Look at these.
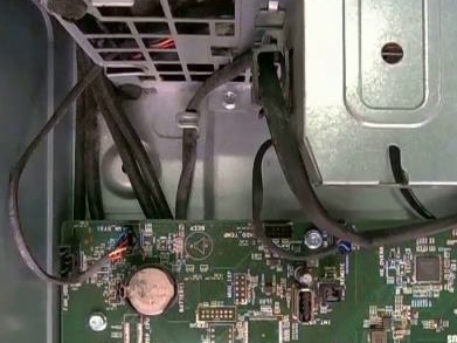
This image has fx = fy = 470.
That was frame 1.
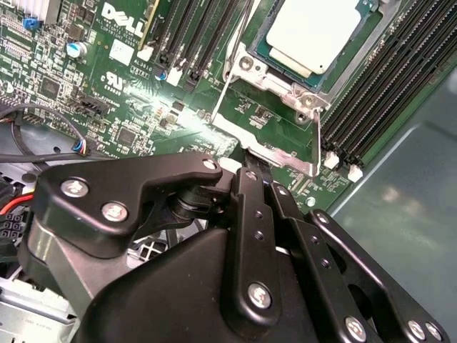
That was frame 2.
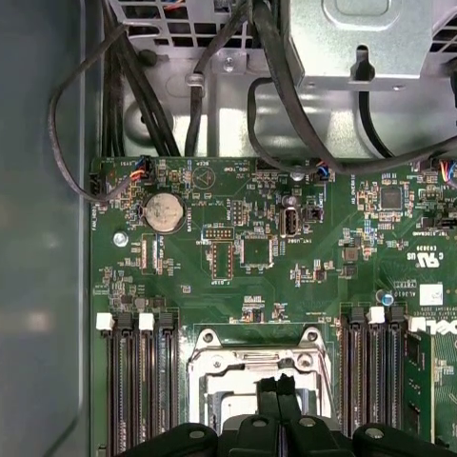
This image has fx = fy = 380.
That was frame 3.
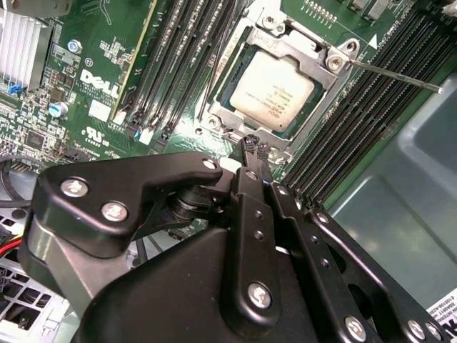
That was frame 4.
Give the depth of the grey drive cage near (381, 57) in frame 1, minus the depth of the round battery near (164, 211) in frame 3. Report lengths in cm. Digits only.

-7.1

